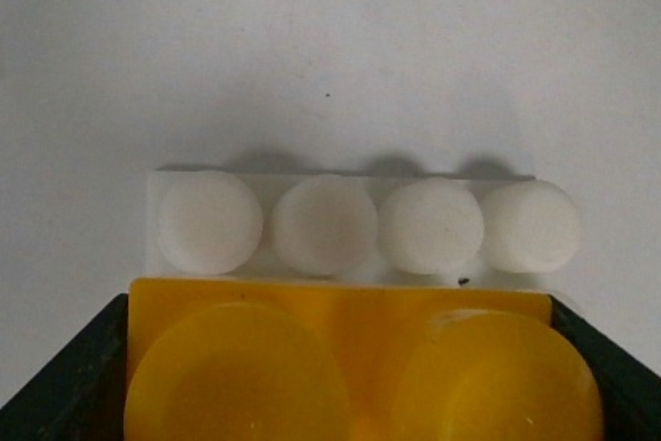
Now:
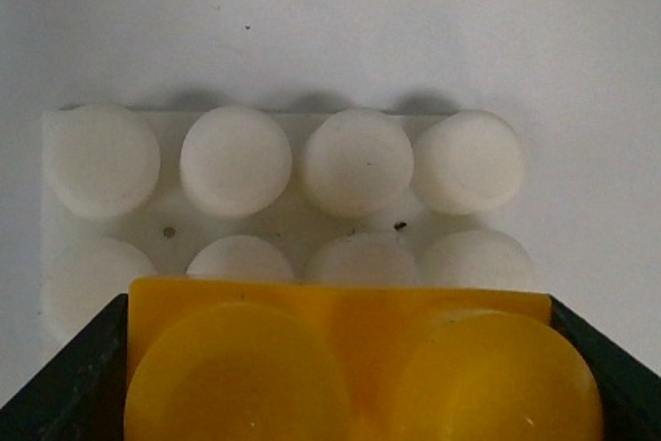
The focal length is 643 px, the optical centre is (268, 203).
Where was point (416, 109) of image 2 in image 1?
[480, 175]
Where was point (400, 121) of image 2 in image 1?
[468, 186]
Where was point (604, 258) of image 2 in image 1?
[644, 314]
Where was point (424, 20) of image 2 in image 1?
[484, 90]
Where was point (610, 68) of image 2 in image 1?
[650, 136]
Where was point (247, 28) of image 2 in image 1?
[328, 94]
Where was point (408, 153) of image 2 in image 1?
[480, 219]
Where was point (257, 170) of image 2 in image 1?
[348, 233]
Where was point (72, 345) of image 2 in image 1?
on the gripper
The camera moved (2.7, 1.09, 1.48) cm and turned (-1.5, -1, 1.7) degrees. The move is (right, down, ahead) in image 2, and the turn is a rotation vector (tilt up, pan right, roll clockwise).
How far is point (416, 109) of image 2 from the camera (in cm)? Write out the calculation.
In image 1: (480, 175)
Lens distortion: small
With the camera's turn undone = (480, 175) rotated by (1.5, 1, -1.7) degrees = (492, 151)
Disparity in x = 492 - 416 = 76 px
Pixels from centre = 492 - 268 = 224 px
Depth = (focal length · move right - pixels from centre · move ahead) / disparity = (643 · 2.7 - 224 · 1.48) / 76 = (1736.1 - 331.52) / 76 = 1404.58 / 76 = 18.5 cm
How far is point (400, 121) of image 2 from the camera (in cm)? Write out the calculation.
In image 1: (468, 186)
Lens distortion: small
With the camera's turn undone = (468, 186) rotated by (1.5, 1, -1.7) degrees = (480, 163)
Disparity in x = 480 - 400 = 80 px
Pixels from centre = 480 - 268 = 212 px
Depth = (focal length · move right - pixels from centre · move ahead) / disparity = (643 · 2.7 - 212 · 1.48) / 80 = (1736.1 - 313.76) / 80 = 1422.34 / 80 = 17.8 cm
